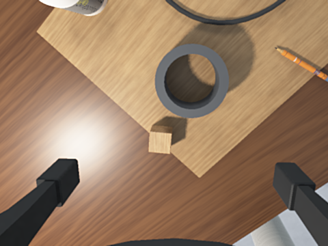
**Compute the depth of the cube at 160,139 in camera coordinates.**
0.405 metres

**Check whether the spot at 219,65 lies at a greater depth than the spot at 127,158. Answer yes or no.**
No

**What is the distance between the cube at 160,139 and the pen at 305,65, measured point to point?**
0.243 metres

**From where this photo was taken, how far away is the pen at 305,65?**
0.383 metres

